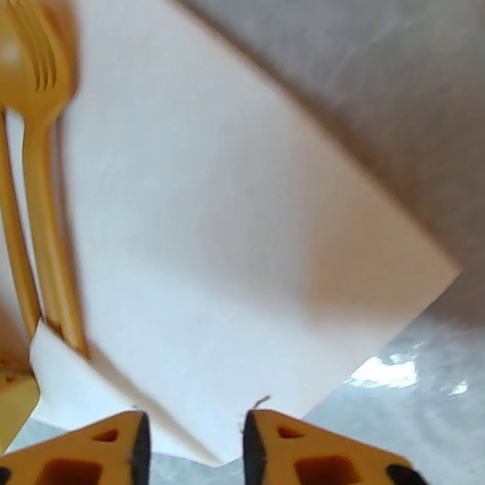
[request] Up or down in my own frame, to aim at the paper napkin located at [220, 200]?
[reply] To line up on the paper napkin located at [220, 200], the camera view shows the gripper should go up.
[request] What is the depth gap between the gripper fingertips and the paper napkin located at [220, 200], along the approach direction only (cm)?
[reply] The along-axis distance from the fingertips to the paper napkin located at [220, 200] works out to 6.3 cm.
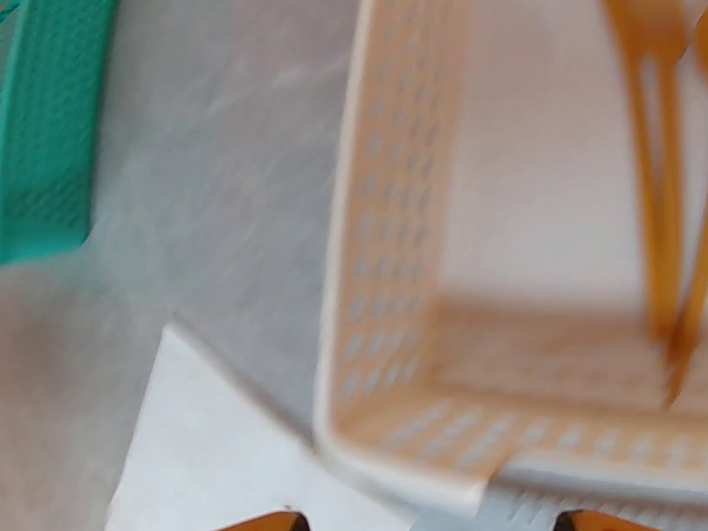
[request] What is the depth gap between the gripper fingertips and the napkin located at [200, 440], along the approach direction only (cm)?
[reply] The along-axis distance from the fingertips to the napkin works out to 17.4 cm.
